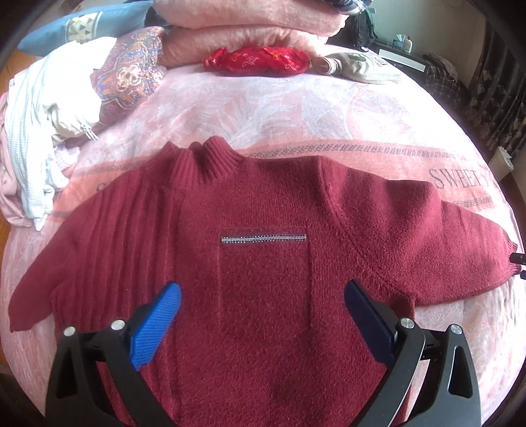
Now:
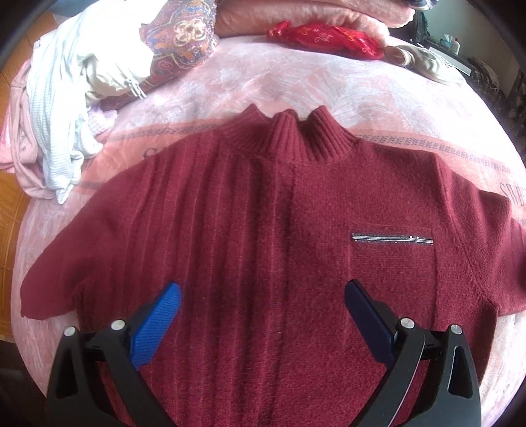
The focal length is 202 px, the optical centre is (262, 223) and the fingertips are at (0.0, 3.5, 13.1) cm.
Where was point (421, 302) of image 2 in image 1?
[292, 292]
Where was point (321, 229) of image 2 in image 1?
[197, 236]
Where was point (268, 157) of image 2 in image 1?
[167, 186]
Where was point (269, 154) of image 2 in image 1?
[168, 184]
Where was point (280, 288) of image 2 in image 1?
[171, 280]
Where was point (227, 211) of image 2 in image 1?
[143, 228]
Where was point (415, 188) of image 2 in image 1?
[293, 191]
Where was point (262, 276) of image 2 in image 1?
[160, 272]
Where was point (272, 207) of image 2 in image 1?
[167, 223]
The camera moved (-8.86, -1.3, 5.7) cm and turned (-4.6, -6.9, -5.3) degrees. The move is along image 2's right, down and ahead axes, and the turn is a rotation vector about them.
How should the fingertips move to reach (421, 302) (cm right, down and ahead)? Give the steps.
In image 1: (292, 292)
Lens distortion: too large to triangulate
Depth ≈ 11.9 cm
Right of the camera ≈ 13.2 cm
Down from the camera ≈ 6.5 cm
Offset = (right, down, depth) - fingertips = (13.2, 6.5, 11.9) - (0.0, 3.5, 13.1) = (13.2, 3.0, -1.2) cm
Between the fingers? no
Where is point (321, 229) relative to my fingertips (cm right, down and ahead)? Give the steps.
In image 1: (197, 236)
Lens distortion: small
With the camera's turn undone = (197, 236) rotated by (4.6, 6.9, 5.3) degrees = (223, 215)
Shift in x = 223 - 321 = -98 px
Pixels from centre = 223 - 262 = -39 px
Depth = (focal length · move right - pixels from centre · move ahead) / shift = (202 · (-8.86) - (-39) · 5.7) / (-98) = (-1789.72 - (-222.3)) / (-98) = -1567.42 / (-98) = 16.0 cm
Right of the camera = (x - centre x) · depth / focal length = (321 - 262) · 16.0 / 202 = 4.7 cm
Down from the camera = (y - centre y) · depth / focal length = (229 - 223) · 16.0 / 202 = 0.5 cm
Offset = (right, down, depth) - fingertips = (4.7, 0.5, 16.0) - (0.0, 3.5, 13.1) = (4.7, -3.0, 2.9) cm
Between the fingers? no
